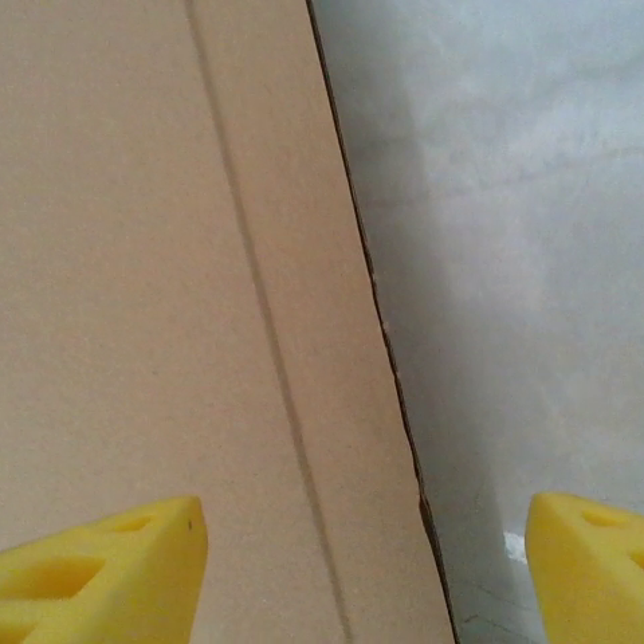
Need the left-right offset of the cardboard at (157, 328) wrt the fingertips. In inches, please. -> left: 2.3 in
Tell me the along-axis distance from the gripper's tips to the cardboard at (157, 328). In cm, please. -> 6.8 cm
